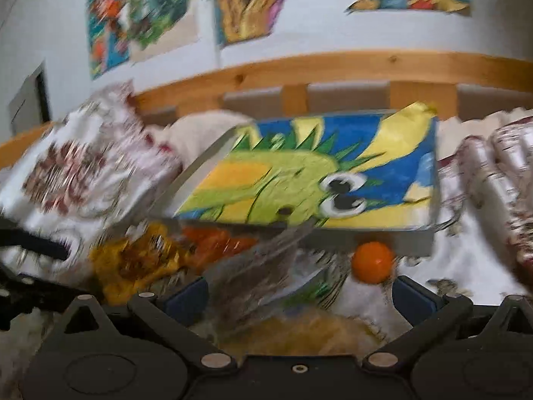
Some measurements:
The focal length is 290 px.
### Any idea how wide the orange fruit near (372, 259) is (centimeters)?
3

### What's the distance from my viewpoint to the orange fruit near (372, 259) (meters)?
0.21

